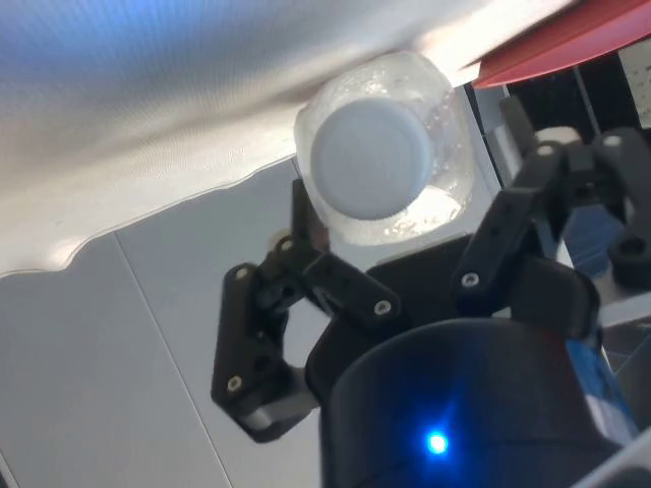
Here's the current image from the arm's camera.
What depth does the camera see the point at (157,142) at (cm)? about 21.4 cm
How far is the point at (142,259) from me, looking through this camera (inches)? about 43.8 in
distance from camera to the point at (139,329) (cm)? about 112.5 cm
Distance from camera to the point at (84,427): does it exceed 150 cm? no
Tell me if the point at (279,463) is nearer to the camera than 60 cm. no
